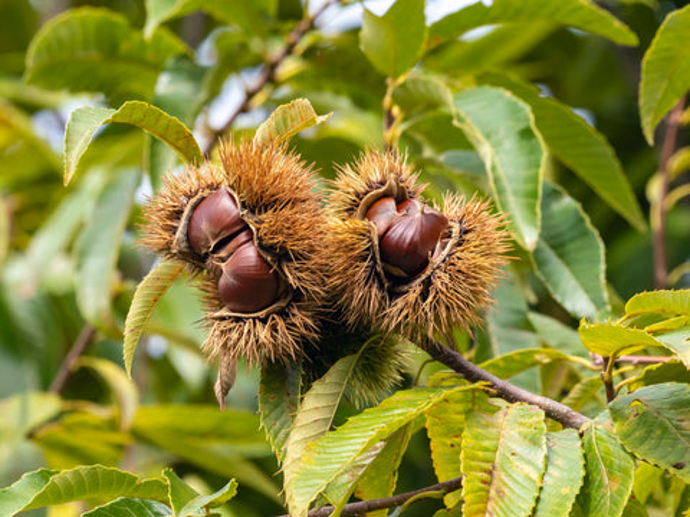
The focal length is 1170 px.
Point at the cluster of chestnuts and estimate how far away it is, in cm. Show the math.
Position in the image: (322, 252)
Opposite edges: (144, 237), (500, 266)
Apparent span = sqrt((500 - 144)^2 + (266 - 237)^2) = 357 px
Actual span: about 11.5 cm
Depth = focal length * actual span / apparent span = 1170 * 11.5 / 357 = 37.7 cm
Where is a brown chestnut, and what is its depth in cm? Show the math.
Position in the image: (411, 239)
Opposite edges: (394, 273), (427, 207)
Apparent span = sqrt((427 - 394)^2 + (273 - 207)^2) = 74 px
Actual span: about 2.4 cm
Depth = focal length * actual span / apparent span = 1170 * 2.4 / 74 = 37.9 cm
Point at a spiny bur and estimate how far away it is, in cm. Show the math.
Position in the image: (249, 252)
Opposite edges: (223, 145), (278, 361)
Apparent span = sqrt((278 - 223)^2 + (361 - 145)^2) = 223 px
Actual span: about 7.1 cm
Depth = focal length * actual span / apparent span = 1170 * 7.1 / 223 = 37.3 cm
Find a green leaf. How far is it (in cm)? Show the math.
Position in the image: (104, 249)
Opposite edges: (89, 322), (120, 171)
Apparent span = sqrt((120 - 89)^2 + (322 - 171)^2) = 154 px
Actual span: about 8.2 cm
Depth = focal length * actual span / apparent span = 1170 * 8.2 / 154 = 62.3 cm
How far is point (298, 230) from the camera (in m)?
0.38
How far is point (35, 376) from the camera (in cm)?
75.9
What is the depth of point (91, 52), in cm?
62.5
